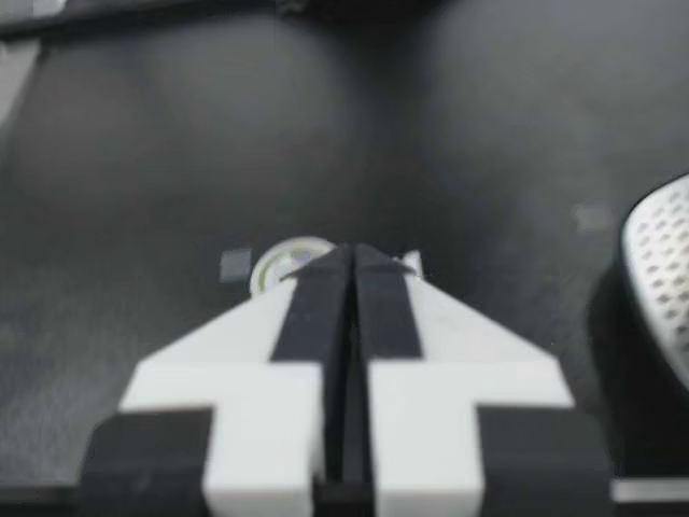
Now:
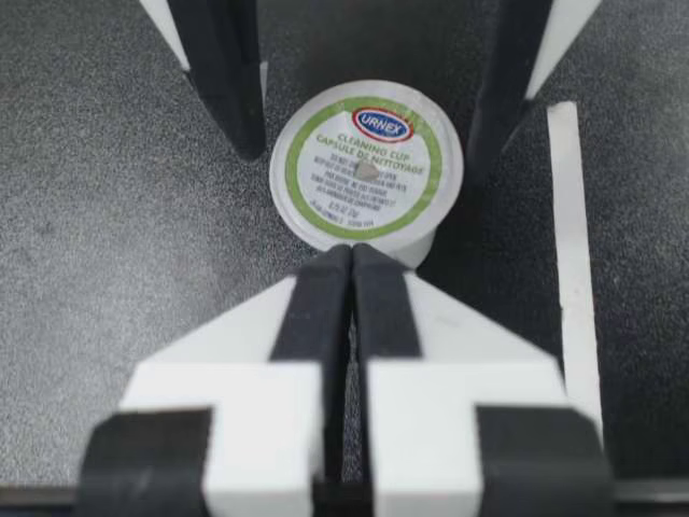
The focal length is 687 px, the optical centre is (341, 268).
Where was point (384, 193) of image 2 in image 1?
hidden
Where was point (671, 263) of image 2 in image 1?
hidden
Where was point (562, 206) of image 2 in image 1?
hidden
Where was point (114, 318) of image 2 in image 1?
hidden
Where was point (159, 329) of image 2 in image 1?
hidden
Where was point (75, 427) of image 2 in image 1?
hidden
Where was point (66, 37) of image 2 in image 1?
[136, 243]
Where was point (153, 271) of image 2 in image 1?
hidden
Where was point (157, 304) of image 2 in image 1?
hidden
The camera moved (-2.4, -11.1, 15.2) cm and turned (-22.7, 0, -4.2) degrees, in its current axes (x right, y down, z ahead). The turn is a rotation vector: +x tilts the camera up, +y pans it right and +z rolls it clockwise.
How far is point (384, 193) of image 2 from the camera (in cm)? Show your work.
In image 1: hidden, so can't triangulate
Estimated depth ≈ 16.9 cm
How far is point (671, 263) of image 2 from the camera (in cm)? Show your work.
In image 1: hidden, so can't triangulate
Estimated depth ≈ 19.6 cm
